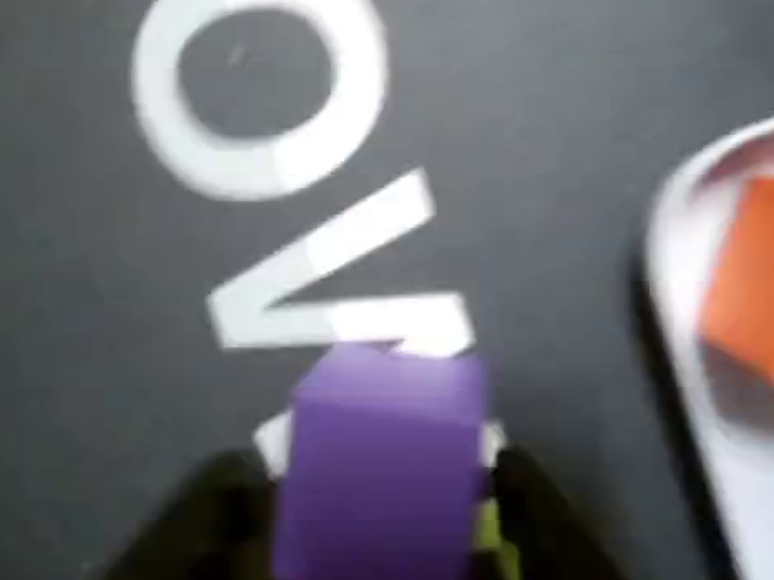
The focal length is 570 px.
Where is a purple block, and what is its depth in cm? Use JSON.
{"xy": [381, 484], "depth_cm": 6.7}
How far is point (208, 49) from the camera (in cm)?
8.9
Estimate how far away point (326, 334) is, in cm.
9.2
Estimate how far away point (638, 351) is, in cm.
9.0
